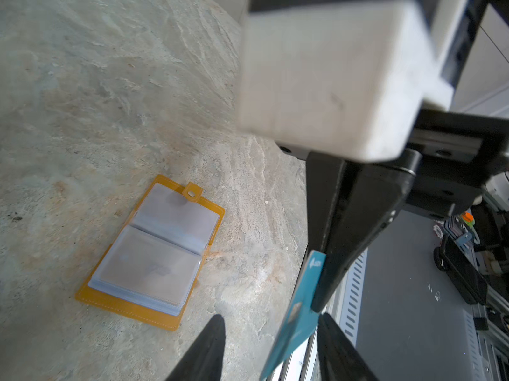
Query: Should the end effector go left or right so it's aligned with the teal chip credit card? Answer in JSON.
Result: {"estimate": "right"}
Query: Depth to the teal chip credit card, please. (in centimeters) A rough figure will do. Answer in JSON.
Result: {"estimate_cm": 12}
